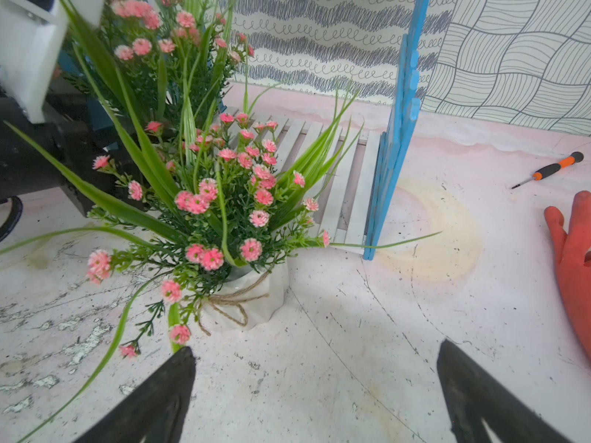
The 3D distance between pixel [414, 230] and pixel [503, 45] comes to 13.4 in.
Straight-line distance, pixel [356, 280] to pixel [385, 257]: 1.8 in.
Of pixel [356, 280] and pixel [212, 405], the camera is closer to pixel [212, 405].
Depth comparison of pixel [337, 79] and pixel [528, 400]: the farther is pixel [337, 79].
